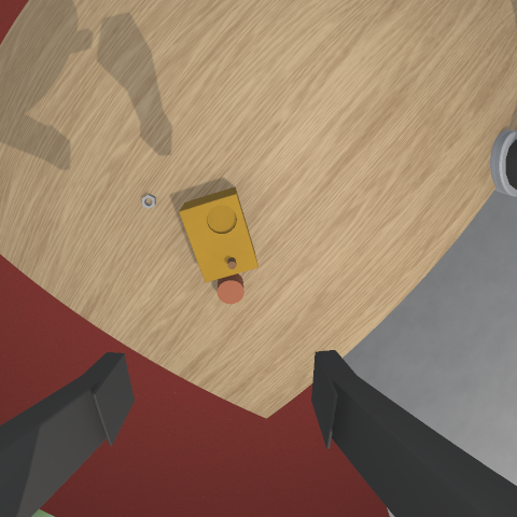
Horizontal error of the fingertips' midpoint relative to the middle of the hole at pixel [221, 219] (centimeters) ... 0.4
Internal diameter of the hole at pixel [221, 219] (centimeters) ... 2.6
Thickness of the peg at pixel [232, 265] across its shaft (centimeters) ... 0.8
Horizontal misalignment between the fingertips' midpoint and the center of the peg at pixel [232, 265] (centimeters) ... 3.7
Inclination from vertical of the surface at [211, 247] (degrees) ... 90
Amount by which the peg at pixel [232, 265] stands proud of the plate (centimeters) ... 1.0
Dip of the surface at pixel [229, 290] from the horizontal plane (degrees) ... 0
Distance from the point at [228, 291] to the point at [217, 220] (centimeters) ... 8.1
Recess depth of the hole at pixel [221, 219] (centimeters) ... 0.4
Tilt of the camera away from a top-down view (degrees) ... 24
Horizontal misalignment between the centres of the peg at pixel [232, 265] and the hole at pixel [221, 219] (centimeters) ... 4.1
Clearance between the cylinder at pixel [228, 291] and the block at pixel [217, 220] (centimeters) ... 1.2
